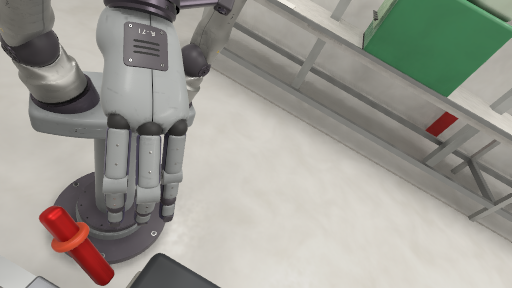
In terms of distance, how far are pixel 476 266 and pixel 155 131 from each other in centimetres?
306.0

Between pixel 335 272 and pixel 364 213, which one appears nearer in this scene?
pixel 335 272

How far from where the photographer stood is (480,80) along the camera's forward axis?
345.4cm

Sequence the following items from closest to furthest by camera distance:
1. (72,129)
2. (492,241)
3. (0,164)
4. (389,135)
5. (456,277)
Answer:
1. (72,129)
2. (0,164)
3. (456,277)
4. (492,241)
5. (389,135)

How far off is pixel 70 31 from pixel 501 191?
5.366 meters

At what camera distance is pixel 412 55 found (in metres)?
2.117

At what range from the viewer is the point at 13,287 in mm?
391

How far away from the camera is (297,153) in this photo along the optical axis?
237.8 cm

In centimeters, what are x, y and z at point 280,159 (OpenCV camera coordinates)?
(20.9, 13.2, 223.1)

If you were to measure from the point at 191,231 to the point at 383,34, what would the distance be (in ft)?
6.751

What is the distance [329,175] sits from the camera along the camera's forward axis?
2340 millimetres

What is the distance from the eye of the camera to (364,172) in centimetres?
258.5

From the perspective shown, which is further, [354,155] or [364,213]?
[354,155]

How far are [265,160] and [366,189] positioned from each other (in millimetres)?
1016

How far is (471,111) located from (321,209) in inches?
63.71

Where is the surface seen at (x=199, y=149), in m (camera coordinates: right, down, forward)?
(-0.422, 0.041, 1.954)

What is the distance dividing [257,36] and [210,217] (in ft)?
7.879

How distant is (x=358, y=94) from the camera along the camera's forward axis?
3.180m

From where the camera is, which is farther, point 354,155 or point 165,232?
point 354,155

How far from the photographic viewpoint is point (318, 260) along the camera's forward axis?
5.571 ft

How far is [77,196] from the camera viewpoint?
134.9cm

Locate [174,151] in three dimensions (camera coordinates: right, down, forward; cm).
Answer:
(-7.2, 0.7, 23.1)

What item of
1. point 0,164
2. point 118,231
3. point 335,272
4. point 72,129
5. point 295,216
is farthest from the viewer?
point 295,216
